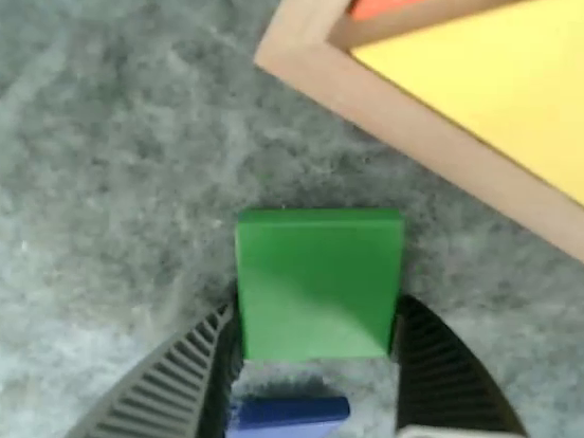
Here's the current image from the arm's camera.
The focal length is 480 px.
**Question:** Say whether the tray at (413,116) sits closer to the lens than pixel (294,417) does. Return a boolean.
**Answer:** True

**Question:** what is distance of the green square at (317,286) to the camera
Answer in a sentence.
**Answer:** The depth is 10.7 cm.

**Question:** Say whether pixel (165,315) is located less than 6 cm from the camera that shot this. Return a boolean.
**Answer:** False

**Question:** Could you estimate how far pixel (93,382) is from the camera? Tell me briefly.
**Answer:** 12.9 cm from the camera.

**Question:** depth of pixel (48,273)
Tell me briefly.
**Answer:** Approximately 11.3 cm.

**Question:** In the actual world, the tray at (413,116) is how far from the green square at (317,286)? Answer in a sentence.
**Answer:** My estimate is 4.2 cm.

